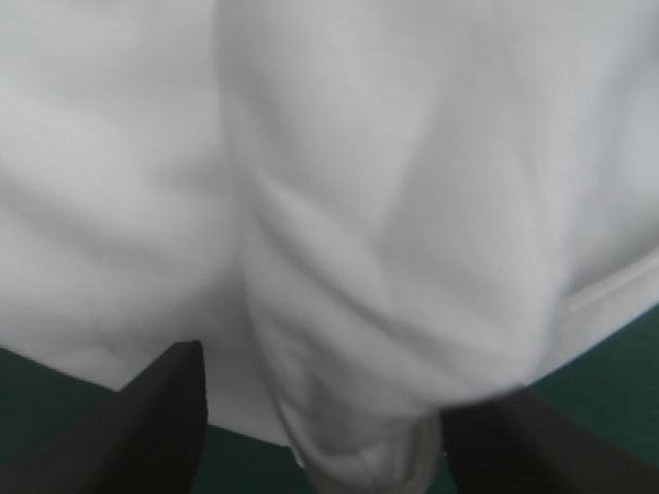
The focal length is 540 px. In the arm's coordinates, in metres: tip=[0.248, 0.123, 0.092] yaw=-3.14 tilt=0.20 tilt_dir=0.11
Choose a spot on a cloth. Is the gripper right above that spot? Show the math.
Cloth: at (416, 186)
Going straight down, the gripper lands at: (323, 363)
Error right in the image ≈ 0.017 m
Error up in the image ≈ 0.043 m
Image right, in the arm's axes = (cos(yaw), sin(yaw)) = (cos(-3.14), sin(-3.14)) = (-1.000, -0.002)
Image up, in the arm's axes = (-sin(yaw), cos(yaw)) = (0.002, -1.000)
Move = error right · image right + error up · image up = 0.017 · (-1.000, -0.002) + 0.043 · (0.002, -1.000) = (-0.017, -0.043) m
Target = tip + move = (0.248, 0.123) + (-0.017, -0.043) = (0.231, 0.080) m
Distance to move = √((-0.017)² + (-0.043)²) = 0.046 m
Lined up (within 0.02 m)? 0.046 ≥ 0.02, so no
